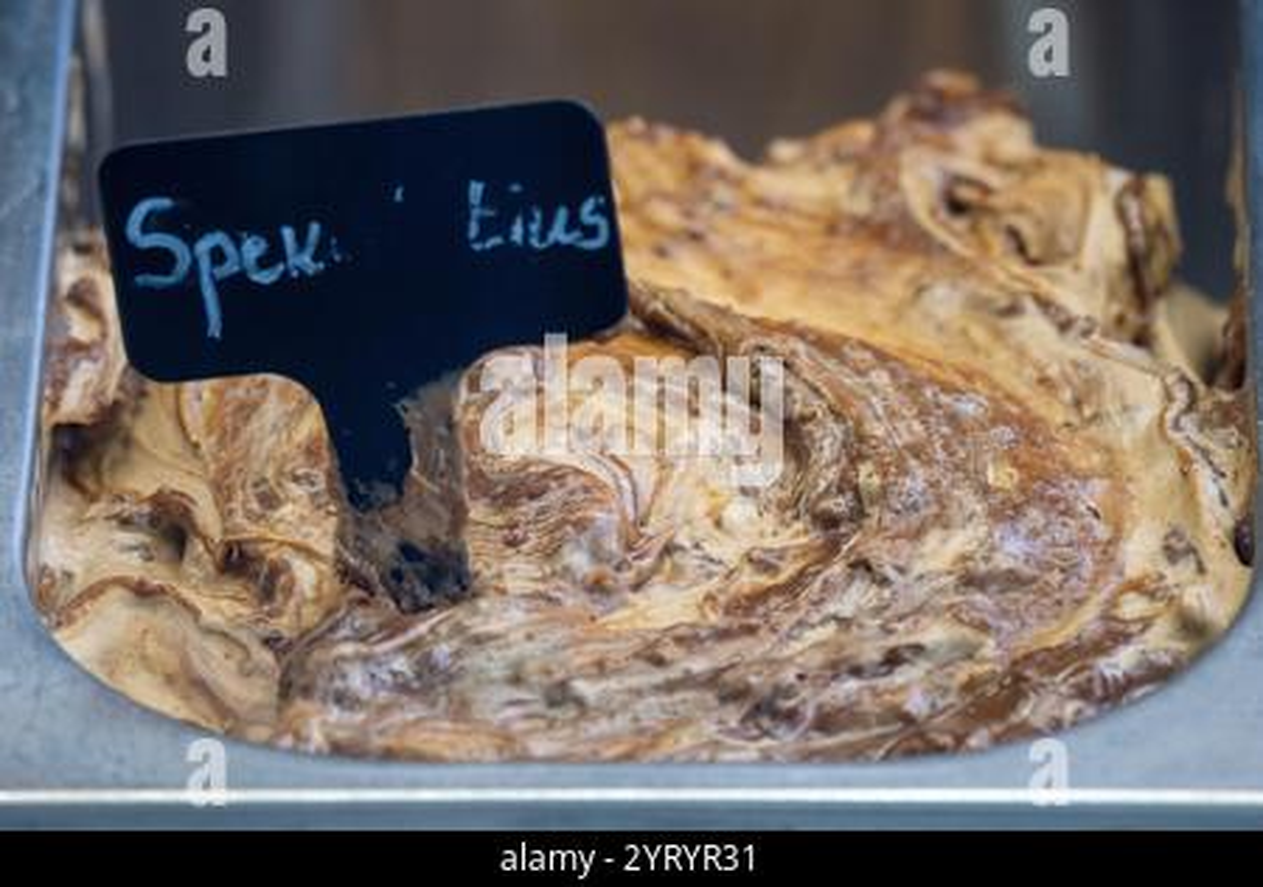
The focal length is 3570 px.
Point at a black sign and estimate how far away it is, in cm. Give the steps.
Pixel: (366, 259)
Endpoints: (119, 282), (613, 231)
Size in the image = √((613 - 119)² + (282 - 231)²) = 497 px
True size ≈ 6.6 cm
Depth = focal length × true size / size in the image = 3570 × 6.6 / 497 = 47.4 cm
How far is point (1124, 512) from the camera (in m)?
0.518
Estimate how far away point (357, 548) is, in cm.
49.8
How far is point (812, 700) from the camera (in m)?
0.472
